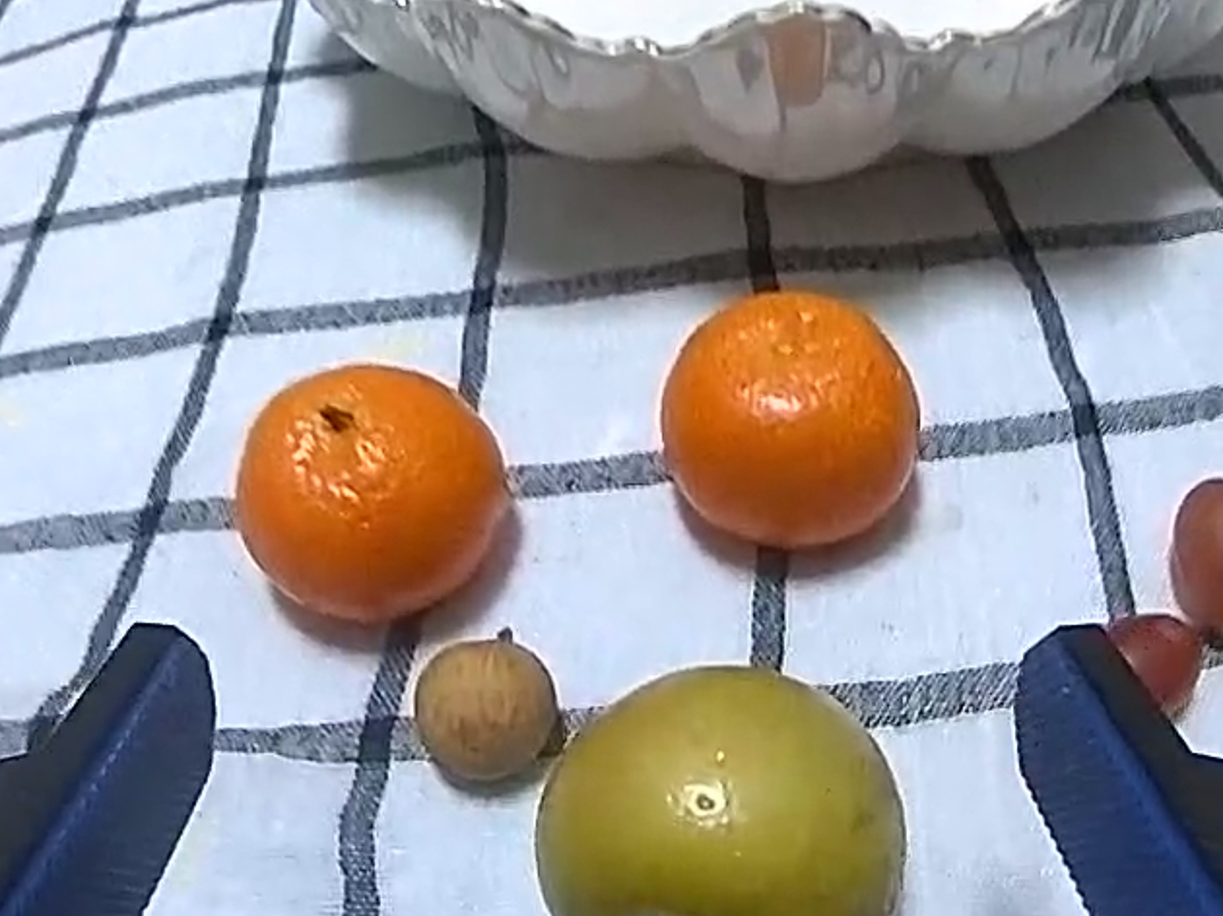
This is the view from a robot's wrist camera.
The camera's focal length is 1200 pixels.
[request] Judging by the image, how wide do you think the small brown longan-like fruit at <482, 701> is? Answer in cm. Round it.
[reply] 2 centimeters
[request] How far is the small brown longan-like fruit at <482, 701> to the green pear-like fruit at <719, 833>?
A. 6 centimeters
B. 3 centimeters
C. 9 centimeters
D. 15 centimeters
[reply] A
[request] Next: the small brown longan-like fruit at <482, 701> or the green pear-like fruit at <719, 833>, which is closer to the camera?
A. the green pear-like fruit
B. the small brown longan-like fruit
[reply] A
